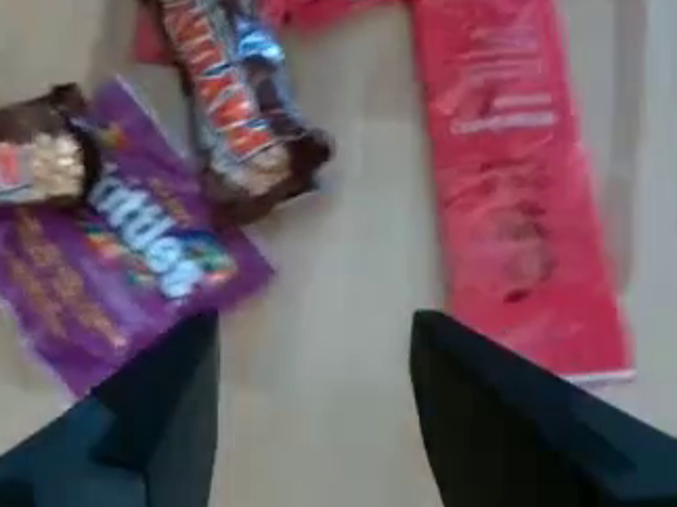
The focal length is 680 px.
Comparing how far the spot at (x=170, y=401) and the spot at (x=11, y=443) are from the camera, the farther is the spot at (x=11, y=443).
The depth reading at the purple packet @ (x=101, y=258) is 7.8 inches.
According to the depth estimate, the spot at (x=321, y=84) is 8.5 inches from the camera.
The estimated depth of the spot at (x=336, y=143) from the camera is 8.3 inches.
